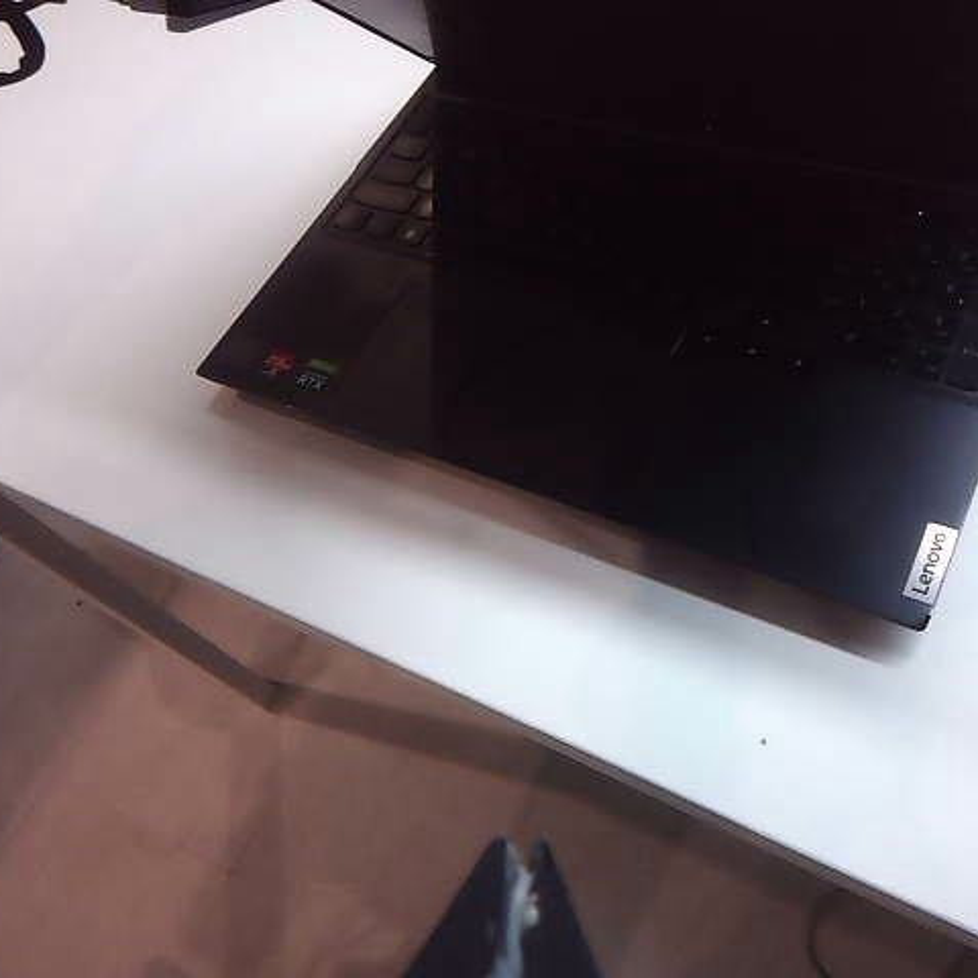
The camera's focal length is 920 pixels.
the small emblem at (936,551) distance from fingertips - 279 mm
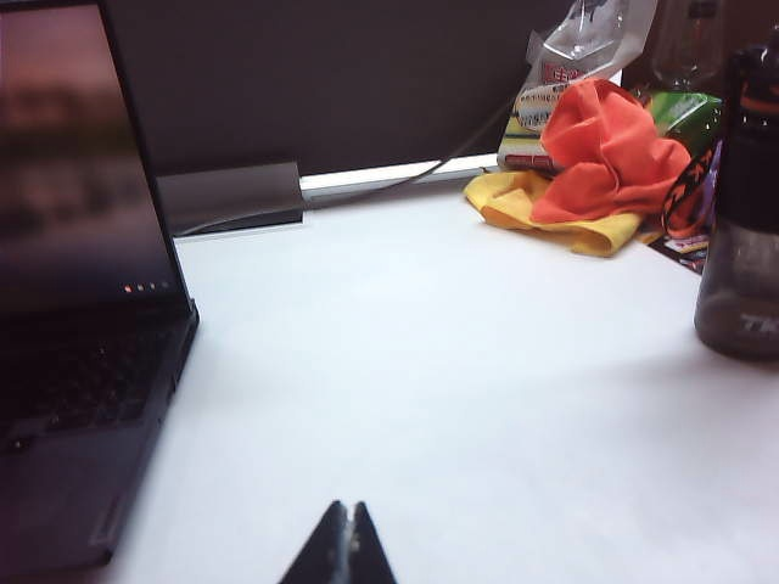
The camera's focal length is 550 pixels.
the laptop distance from fingertips - 437 mm
